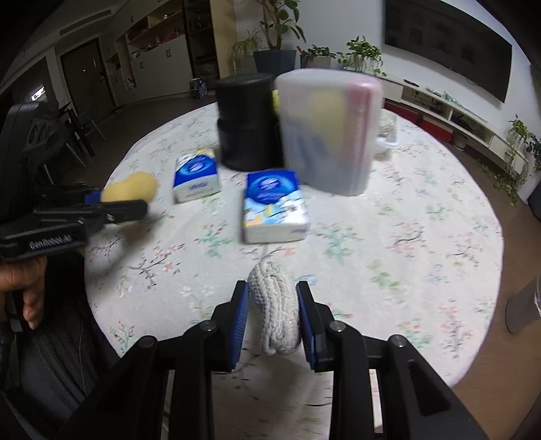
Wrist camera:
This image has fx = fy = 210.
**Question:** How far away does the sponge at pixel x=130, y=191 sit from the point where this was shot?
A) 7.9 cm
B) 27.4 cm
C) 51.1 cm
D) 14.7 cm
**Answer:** D

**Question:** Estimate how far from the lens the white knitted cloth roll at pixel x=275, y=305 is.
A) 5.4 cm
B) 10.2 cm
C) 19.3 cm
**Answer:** B

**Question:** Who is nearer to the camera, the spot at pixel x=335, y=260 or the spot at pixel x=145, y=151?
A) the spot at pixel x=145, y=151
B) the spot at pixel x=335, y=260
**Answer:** B

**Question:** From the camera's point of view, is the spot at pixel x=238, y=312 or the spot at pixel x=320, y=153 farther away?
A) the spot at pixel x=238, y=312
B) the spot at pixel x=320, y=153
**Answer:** B

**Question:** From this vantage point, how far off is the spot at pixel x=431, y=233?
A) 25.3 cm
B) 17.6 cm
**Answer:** B

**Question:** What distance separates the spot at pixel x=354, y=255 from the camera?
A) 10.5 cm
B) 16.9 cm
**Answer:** B

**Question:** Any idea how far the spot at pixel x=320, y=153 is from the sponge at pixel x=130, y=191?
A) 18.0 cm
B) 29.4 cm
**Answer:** A

